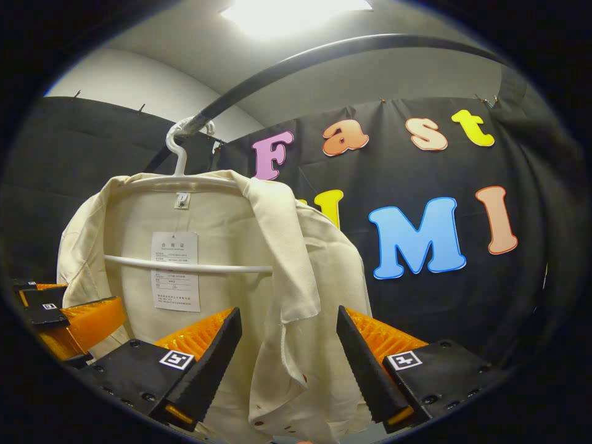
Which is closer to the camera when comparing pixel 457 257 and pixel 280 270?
pixel 280 270

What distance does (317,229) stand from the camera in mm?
190

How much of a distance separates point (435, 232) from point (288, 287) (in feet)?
2.128

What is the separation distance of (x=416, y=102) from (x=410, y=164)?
0.525 m

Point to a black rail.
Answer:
(290, 65)

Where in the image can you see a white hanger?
(185, 266)

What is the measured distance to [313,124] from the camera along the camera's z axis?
970 millimetres

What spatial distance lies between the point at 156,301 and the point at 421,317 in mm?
699

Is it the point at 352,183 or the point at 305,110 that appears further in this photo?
the point at 305,110

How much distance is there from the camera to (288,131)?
3.380 ft

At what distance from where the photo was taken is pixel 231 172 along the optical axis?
0.183 meters

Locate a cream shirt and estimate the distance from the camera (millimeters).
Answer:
[240,247], 191 millimeters

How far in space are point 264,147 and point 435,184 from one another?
2.962 ft

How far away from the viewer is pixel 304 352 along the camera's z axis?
0.148m

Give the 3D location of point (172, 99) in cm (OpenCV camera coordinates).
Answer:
(-130.0, -149.7, 138.8)

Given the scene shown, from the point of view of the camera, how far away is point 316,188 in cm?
82.2

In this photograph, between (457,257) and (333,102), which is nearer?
(457,257)

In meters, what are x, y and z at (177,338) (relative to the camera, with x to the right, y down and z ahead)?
(-0.069, 0.077, 0.081)

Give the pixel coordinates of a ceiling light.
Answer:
(290, 9)

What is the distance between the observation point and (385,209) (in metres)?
0.665

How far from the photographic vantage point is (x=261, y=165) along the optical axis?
101.6 cm
